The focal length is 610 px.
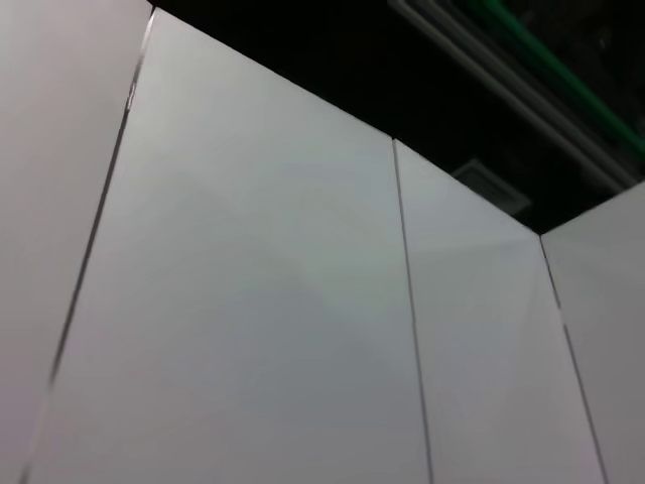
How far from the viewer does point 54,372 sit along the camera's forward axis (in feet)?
1.515

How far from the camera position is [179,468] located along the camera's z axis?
484 mm

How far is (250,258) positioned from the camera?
64.7 centimetres

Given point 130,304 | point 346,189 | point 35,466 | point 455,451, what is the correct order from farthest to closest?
point 346,189
point 455,451
point 130,304
point 35,466

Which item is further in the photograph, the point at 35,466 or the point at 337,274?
the point at 337,274

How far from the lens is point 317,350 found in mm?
640

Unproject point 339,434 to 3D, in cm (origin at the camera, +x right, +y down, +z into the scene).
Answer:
(2.3, 18.5, 60.2)

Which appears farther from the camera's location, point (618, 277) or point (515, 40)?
point (515, 40)

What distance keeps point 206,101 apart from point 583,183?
2897 mm

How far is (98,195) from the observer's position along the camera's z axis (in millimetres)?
569

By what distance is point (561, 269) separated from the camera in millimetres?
1104

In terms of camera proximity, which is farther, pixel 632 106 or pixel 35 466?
pixel 632 106

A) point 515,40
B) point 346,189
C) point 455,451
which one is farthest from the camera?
point 515,40

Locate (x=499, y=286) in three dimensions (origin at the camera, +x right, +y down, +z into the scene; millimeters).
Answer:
(287, 65, 963)

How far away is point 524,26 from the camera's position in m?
2.489

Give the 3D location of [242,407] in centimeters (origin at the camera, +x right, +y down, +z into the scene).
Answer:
(-6.5, 14.5, 54.8)

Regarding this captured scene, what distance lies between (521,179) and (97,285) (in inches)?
116.84

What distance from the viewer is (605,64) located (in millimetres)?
2913

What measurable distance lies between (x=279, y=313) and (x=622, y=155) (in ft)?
9.407

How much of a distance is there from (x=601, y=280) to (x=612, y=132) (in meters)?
2.167

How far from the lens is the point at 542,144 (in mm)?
3000

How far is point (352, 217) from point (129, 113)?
30.4 cm

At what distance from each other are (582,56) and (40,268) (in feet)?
9.413
